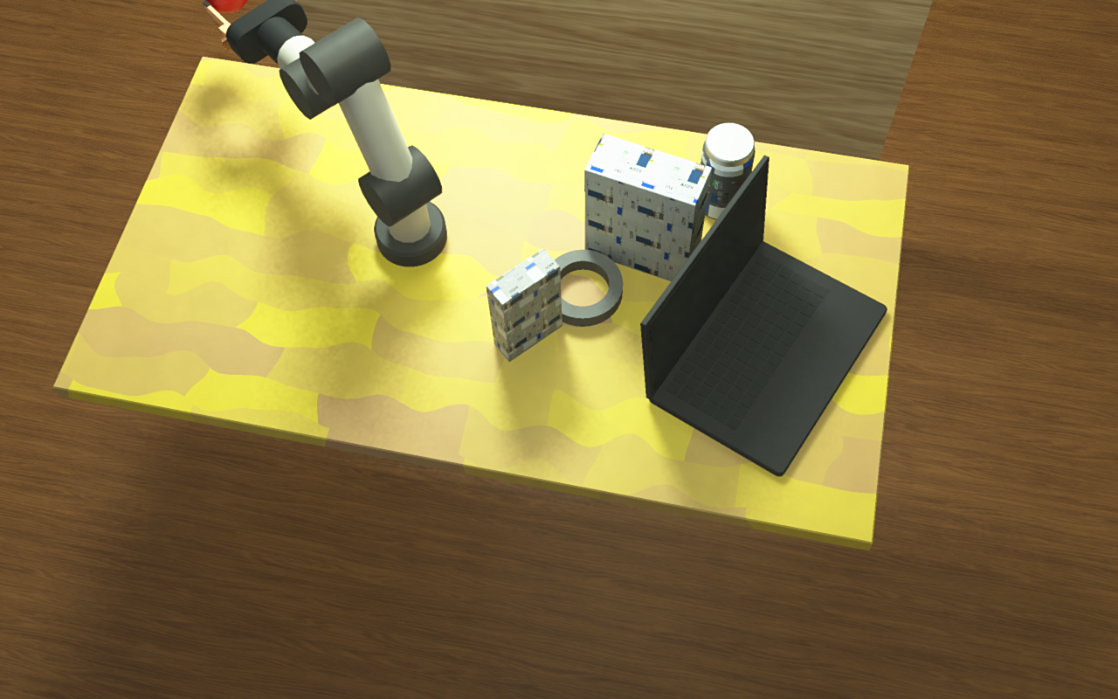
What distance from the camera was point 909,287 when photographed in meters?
2.589

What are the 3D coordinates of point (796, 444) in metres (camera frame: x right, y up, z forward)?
(0.317, -0.127, 1.653)

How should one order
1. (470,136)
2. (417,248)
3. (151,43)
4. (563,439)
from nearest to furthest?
(563,439)
(417,248)
(470,136)
(151,43)

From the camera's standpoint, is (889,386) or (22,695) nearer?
(22,695)

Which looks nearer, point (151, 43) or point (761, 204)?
point (761, 204)

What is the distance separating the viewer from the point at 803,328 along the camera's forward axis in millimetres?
1736

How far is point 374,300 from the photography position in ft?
5.866

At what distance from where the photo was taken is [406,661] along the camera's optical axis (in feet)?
7.347

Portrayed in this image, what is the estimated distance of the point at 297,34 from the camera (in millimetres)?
1748

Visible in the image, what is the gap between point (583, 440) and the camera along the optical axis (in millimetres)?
1675

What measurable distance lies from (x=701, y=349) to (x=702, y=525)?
71.5cm

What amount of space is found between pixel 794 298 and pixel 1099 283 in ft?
3.762

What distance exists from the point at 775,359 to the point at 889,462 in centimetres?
79.7

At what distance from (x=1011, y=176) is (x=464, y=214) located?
1.436 meters

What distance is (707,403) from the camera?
168.3 cm

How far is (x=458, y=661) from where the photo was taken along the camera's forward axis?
2237 mm

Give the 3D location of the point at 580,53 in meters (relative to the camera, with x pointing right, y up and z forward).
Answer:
(0.040, 0.556, 2.326)
